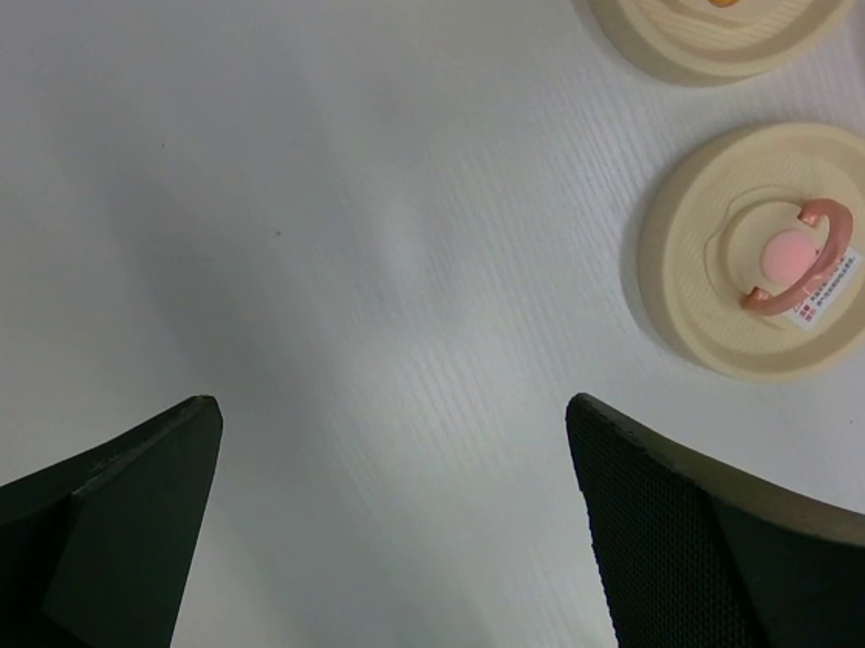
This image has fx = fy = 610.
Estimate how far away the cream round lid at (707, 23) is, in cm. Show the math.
True size ≈ 9.5 cm
Endpoints: (601, 23), (836, 23)
Size in the image = 836 - 601 = 235 px
Depth = focal length · true size / size in the image = 610 · 9.5 / 235 = 24.7 cm
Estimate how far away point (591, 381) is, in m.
0.286
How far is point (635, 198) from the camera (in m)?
0.269
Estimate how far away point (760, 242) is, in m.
0.260
